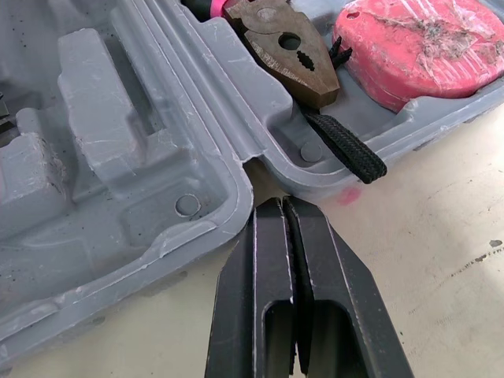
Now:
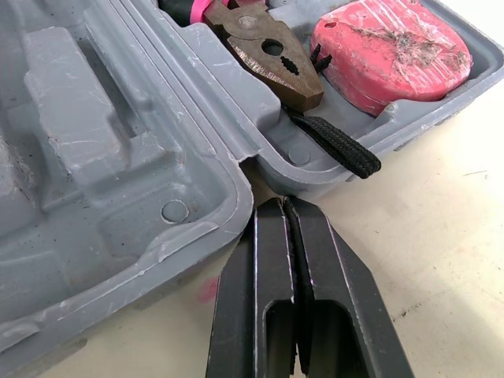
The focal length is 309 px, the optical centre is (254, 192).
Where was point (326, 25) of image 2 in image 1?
[348, 15]
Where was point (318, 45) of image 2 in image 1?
[339, 37]
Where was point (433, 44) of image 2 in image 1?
[468, 33]
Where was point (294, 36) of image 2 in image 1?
[313, 28]
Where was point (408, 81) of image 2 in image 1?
[432, 77]
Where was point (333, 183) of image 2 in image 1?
[336, 186]
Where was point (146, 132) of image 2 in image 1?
[161, 130]
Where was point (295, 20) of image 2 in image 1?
[318, 10]
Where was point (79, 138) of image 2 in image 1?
[100, 137]
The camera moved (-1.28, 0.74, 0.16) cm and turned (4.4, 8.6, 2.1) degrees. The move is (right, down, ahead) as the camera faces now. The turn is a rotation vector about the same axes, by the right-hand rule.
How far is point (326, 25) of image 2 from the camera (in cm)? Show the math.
Same point in image 1: (348, 15)
Lens distortion: small
Corrected for the turn = (348, 15) rotated by (-4.4, -8.6, -2.1) degrees = (291, 48)
Parallax in x = 291 - 326 = -35 px
Pixels from centre = 291 - 254 = 37 px
Depth = (focal length * move right - pixels from centre * move ahead) / parallax = (309 * (-1.28) - 37 * 0.16) / (-35) = (-395.52 - 5.92) / (-35) = -401.44 / (-35) = 11.5 cm
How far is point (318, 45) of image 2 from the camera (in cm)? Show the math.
Same point in image 1: (339, 37)
Lens distortion: small
Corrected for the turn = (339, 37) rotated by (-4.4, -8.6, -2.1) degrees = (284, 67)
Parallax in x = 284 - 318 = -34 px
Pixels from centre = 284 - 254 = 30 px
Depth = (focal length * move right - pixels from centre * move ahead) / parallax = (309 * (-1.28) - 30 * 0.16) / (-34) = (-395.52 - 4.8) / (-34) = -400.32 / (-34) = 11.8 cm
